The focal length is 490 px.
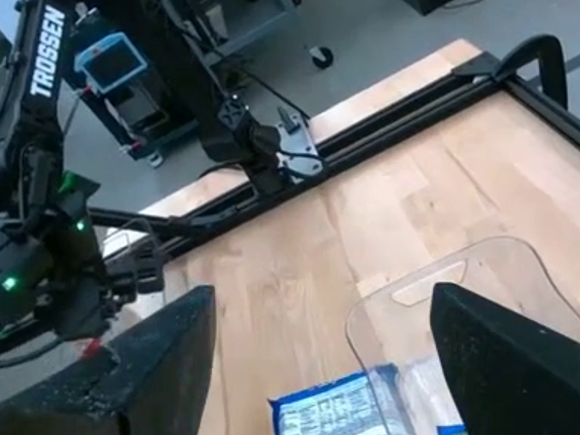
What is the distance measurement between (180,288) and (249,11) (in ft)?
9.35

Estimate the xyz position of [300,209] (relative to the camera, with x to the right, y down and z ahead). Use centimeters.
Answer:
(1.5, -1.1, 74.3)

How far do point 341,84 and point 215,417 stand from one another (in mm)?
2301

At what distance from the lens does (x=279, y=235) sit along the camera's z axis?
0.72 metres

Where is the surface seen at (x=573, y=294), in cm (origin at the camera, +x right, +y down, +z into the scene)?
(26.6, 7.3, 46.6)

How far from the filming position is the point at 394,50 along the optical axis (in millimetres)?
2611

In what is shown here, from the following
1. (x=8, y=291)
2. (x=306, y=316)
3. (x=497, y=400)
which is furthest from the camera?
(x=306, y=316)

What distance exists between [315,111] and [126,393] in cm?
256.1

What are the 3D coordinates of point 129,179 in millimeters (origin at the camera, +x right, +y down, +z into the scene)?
(-992, -233, 2991)

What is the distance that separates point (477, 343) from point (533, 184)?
553 mm

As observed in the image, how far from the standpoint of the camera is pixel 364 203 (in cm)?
68.5

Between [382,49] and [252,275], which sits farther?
[382,49]

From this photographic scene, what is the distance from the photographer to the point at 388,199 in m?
0.67

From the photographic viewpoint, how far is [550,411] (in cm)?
6.8

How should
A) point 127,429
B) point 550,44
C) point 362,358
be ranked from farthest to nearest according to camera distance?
point 550,44 > point 362,358 > point 127,429

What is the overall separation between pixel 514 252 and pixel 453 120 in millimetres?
267

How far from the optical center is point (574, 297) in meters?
0.46

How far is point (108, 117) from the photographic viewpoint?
2889 mm

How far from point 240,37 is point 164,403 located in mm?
3107

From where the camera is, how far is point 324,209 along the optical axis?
0.72 m

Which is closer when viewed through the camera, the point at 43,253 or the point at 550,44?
the point at 43,253

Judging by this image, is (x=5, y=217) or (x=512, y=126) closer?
(x=5, y=217)

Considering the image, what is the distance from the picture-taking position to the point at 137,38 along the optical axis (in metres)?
0.57
